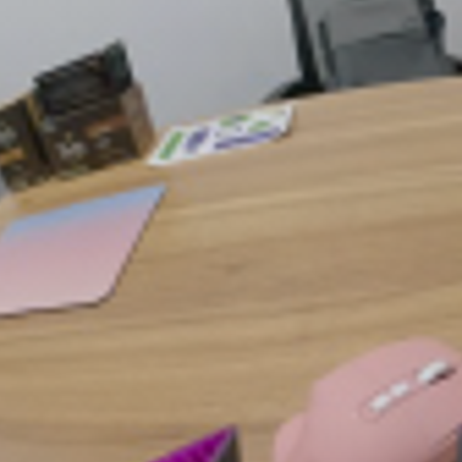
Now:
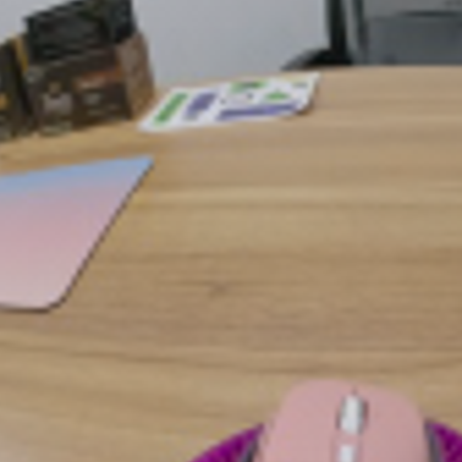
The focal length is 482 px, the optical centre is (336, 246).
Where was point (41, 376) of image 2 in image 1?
[101, 348]
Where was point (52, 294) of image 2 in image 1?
[100, 291]
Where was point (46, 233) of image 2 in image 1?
[85, 251]
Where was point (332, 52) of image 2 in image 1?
[305, 82]
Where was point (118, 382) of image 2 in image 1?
[165, 339]
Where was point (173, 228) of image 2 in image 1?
[191, 233]
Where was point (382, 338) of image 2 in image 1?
[359, 281]
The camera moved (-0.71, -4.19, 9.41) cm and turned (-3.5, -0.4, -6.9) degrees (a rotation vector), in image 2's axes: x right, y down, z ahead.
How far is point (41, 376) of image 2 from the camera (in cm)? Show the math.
In image 1: (101, 348)
Lens distortion: too large to triangulate
Estimated depth ~ 23.9 cm
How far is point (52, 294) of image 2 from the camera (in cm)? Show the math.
In image 1: (100, 291)
Lens distortion: too large to triangulate
Estimated depth ~ 29.4 cm
